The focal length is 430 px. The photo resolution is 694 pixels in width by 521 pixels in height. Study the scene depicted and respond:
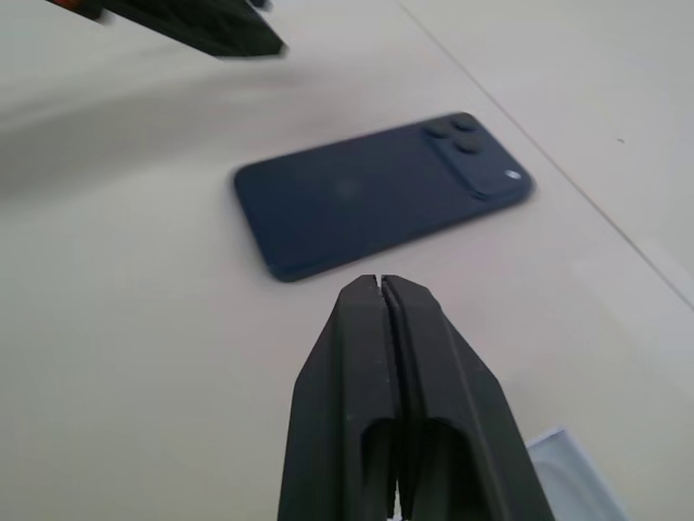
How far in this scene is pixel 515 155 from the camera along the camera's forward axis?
260mm

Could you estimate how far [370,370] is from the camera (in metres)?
0.063

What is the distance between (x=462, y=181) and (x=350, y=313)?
18.0cm

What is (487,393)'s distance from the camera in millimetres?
64

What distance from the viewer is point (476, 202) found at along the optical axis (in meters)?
0.227

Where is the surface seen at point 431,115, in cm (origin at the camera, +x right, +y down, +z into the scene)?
(5.9, -9.5, 28.1)

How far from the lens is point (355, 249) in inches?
8.10

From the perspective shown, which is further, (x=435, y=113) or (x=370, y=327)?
(x=435, y=113)

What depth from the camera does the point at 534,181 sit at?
24.9 cm

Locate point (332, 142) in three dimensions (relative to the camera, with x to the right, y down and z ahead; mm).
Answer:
(-5, -72, 262)

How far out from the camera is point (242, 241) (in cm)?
22.4

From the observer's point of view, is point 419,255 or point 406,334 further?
point 419,255

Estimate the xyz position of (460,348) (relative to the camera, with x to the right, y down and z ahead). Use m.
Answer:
(0.020, 0.015, 0.071)

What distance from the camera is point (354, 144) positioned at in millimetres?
246

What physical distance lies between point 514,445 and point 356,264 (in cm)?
15.3

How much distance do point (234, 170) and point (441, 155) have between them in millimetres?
120

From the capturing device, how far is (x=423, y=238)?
22.3cm

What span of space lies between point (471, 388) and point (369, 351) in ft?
0.053

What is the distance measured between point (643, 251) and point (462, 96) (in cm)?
15.0

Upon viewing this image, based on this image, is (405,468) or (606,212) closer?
(405,468)

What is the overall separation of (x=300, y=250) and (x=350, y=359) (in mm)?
141
